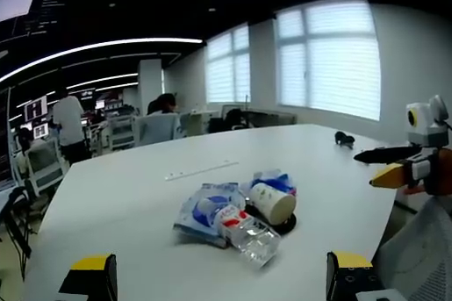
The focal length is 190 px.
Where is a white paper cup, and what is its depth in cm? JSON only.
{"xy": [276, 204], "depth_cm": 32.4}
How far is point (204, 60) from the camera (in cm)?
422.9
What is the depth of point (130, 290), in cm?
22.8
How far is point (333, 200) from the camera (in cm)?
43.6
